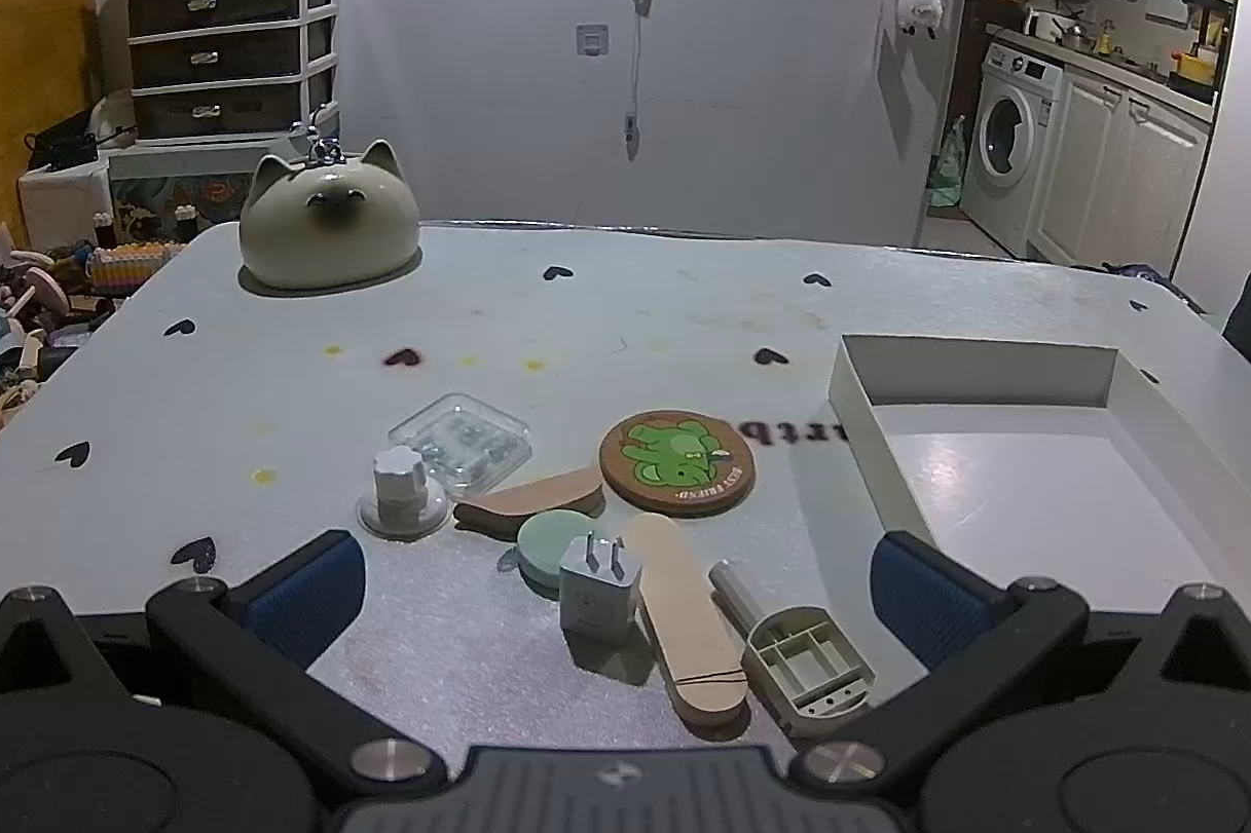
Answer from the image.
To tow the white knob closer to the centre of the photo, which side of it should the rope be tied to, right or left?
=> right
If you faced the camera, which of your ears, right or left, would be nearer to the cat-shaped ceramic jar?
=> right
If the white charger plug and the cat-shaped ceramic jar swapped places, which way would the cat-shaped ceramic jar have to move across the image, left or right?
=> right
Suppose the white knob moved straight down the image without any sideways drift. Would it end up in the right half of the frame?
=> no
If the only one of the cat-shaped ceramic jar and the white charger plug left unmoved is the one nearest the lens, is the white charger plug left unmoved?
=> yes
